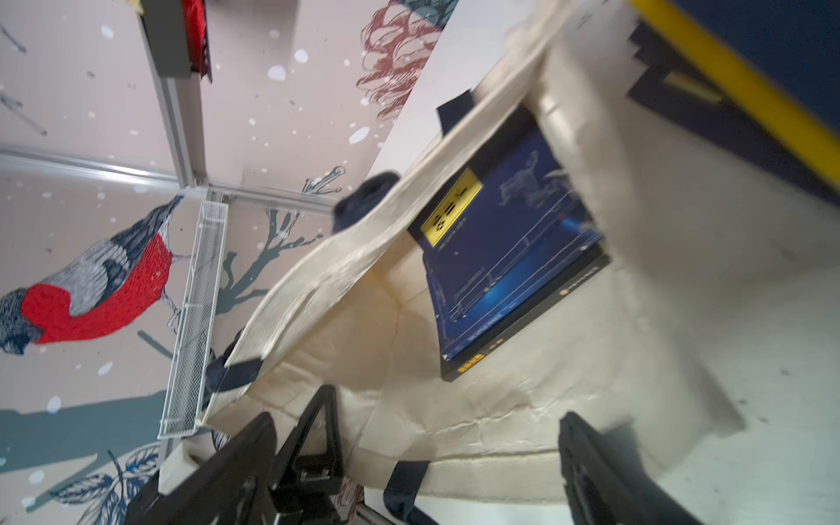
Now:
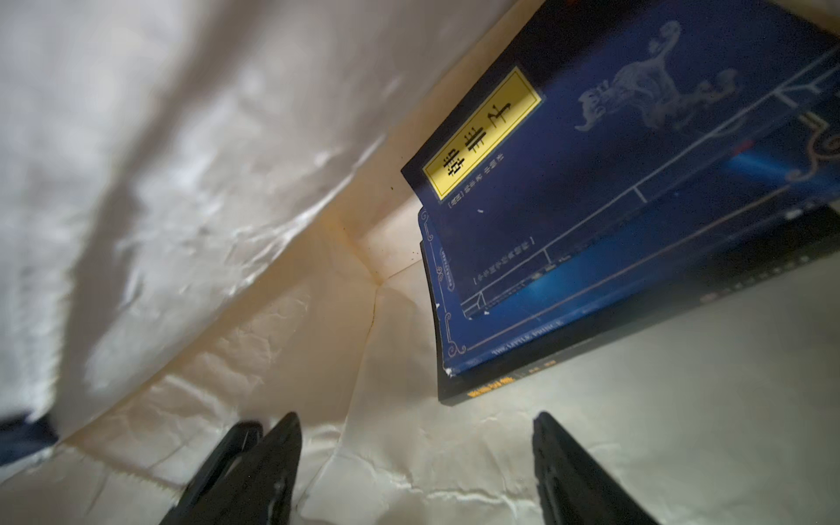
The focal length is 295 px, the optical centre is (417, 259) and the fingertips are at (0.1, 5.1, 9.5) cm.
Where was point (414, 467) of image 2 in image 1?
[426, 420]
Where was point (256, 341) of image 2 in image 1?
[326, 343]
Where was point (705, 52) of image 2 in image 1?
[546, 169]
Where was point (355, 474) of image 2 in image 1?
[391, 421]
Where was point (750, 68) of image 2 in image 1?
[561, 179]
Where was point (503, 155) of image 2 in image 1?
[465, 218]
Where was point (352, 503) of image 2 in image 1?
[390, 440]
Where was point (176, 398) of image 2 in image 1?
[289, 373]
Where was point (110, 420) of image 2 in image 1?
[260, 384]
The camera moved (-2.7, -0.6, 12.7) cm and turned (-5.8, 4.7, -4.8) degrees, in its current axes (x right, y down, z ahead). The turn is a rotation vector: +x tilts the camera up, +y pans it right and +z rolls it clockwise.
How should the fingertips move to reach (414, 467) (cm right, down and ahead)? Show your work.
In image 1: (426, 420)
Lens distortion: small
Corrected for the turn = (426, 420) rotated by (5.8, -4.7, 4.8) degrees = (390, 383)
Disparity in y = 383 − 467 = -84 px
Pixels from centre = 383 − 259 = 124 px
Depth = (focal length × move down − pixels from centre × move ahead) / disparity = (295 × (-0.6) − 124 × 12.7) / (-84) = (-177 − 1574.8) / (-84) = -1751.8 / (-84) = 20.9 cm
Right of the camera ≈ -0.2 cm
Down from the camera ≈ 13.8 cm
Offset = (right, down, depth) − fingertips = (-0.2, 13.8, 20.9) − (0.1, 5.1, 9.5) = (-0.3, 8.7, 11.4) cm
Is that point where the fingertips would close? no
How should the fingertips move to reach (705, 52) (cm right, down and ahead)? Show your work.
In image 1: (546, 169)
Lens distortion: small
Corrected for the turn = (546, 169) rotated by (5.8, -4.7, 4.8) degrees = (530, 149)
Disparity in x = 530 − 705 = -175 px
Pixels from centre = 530 − 417 = 113 px
Depth = (focal length × move right − pixels from centre × move ahead) / disparity = (295 × (-2.7) − 113 × 12.7) / (-175) = (-796.5 − 1435.1) / (-175) = -2231.6 / (-175) = 12.8 cm
Right of the camera ≈ 12.5 cm
Down from the camera ≈ -8.4 cm
Offset = (right, down, depth) − fingertips = (12.5, -8.4, 12.8) − (0.1, 5.1, 9.5) = (12.4, -13.5, 3.3) cm
Is that point where the fingertips would close? no
